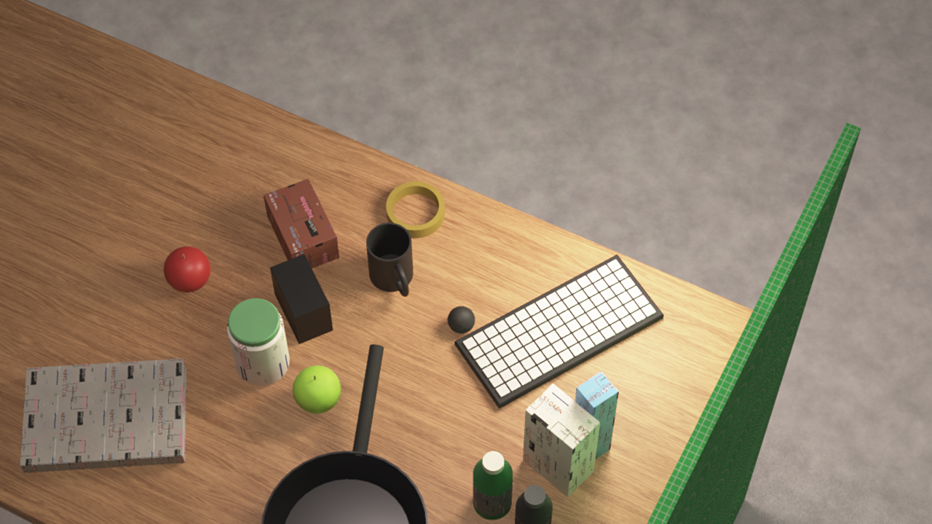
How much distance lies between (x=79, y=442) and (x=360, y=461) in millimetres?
419

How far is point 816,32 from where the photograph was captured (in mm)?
3966

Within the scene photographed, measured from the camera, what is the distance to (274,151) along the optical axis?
9.809ft

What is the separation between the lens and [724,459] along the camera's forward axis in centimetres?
252.0

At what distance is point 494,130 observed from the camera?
12.573 ft

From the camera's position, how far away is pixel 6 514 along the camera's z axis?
3381 mm

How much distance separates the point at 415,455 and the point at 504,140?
4.110 feet

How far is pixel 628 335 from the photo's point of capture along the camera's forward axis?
9.175ft

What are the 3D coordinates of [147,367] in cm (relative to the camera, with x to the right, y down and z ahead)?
(-48.3, 15.9, 275.3)

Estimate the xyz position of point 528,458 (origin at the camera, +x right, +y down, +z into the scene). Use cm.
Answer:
(9.2, 28.9, 267.6)

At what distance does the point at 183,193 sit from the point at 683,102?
4.337 feet

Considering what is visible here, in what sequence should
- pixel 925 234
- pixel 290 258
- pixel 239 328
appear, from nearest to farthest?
pixel 239 328
pixel 290 258
pixel 925 234

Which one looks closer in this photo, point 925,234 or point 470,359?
point 470,359

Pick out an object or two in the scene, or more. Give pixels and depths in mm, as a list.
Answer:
- bottle [534,506]: 2522 mm

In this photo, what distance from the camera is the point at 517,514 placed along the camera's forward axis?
2555mm

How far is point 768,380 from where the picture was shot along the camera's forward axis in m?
2.685

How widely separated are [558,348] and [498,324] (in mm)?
101

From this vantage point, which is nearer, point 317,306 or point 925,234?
point 317,306
